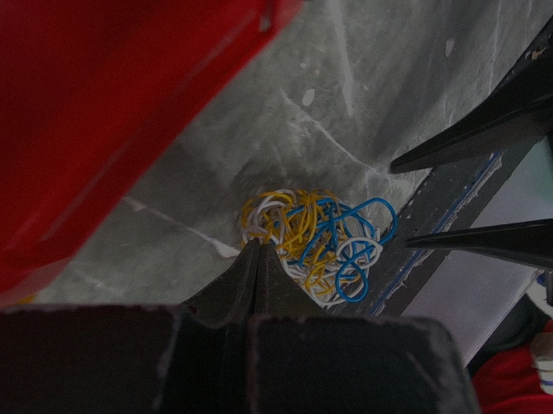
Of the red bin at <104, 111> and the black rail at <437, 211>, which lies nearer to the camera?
Going with the red bin.
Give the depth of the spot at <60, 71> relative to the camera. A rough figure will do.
It's roughly 10 cm from the lens.
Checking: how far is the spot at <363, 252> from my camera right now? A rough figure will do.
Its depth is about 17 cm.
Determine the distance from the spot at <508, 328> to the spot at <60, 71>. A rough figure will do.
Somewhere around 100 cm.
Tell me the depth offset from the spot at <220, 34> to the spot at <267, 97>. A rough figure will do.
7 cm, approximately.
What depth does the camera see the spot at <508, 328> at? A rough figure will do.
Somewhere near 80 cm.
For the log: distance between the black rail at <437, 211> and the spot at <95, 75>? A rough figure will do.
Somewhere around 27 cm.
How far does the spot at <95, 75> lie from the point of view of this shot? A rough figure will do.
Close to 10 cm.
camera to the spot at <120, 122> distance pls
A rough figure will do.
The depth is 8 cm.
